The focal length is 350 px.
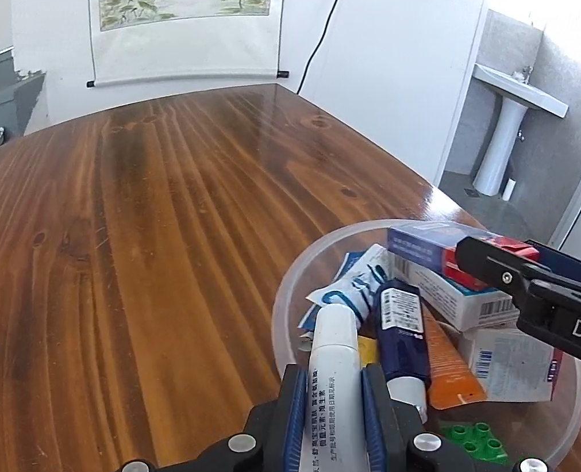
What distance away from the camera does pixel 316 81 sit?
113.5 cm

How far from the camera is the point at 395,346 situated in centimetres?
16.3

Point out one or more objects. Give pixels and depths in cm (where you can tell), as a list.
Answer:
- clear round bowl (289,279)
- long wooden table (104,245): 29.8 cm
- white tube (333,407): 9.4 cm
- dark blue tube (401,332): 16.9 cm

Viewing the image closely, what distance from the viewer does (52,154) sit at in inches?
18.45

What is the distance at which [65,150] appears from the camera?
47.5 centimetres

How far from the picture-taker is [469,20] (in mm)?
932

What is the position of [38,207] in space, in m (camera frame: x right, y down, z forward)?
(-0.307, -0.045, 0.349)

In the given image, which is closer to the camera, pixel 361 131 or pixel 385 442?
pixel 385 442

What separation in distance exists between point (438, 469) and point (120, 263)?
0.936ft

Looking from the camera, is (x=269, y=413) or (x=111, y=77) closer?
(x=269, y=413)

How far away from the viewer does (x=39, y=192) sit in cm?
37.6

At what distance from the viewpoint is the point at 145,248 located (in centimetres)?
29.6

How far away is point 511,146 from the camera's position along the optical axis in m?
1.830

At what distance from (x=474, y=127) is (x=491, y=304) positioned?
7.176 ft

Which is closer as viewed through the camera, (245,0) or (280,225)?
(280,225)

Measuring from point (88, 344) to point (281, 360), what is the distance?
14.6cm

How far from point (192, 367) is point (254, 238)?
134 millimetres

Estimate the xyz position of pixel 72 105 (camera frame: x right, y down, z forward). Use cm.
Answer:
(-91.0, -56.8, 119.8)
